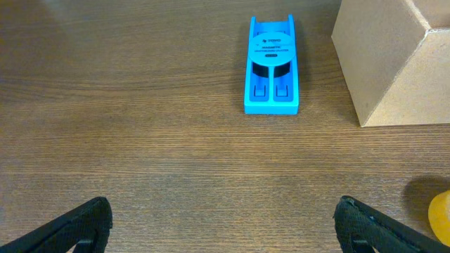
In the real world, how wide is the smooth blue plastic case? about 51mm
